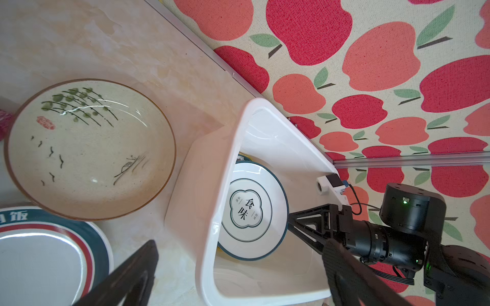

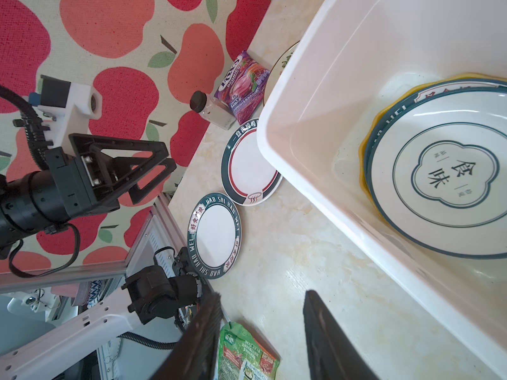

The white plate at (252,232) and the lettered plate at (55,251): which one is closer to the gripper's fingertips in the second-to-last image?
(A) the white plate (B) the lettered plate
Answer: A
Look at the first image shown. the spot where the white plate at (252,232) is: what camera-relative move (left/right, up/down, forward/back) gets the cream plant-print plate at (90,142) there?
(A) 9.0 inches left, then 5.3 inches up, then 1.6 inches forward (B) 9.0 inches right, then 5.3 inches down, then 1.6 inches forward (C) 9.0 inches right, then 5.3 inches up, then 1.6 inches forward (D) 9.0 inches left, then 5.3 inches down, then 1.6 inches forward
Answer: B
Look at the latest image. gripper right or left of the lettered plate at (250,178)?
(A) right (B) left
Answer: A
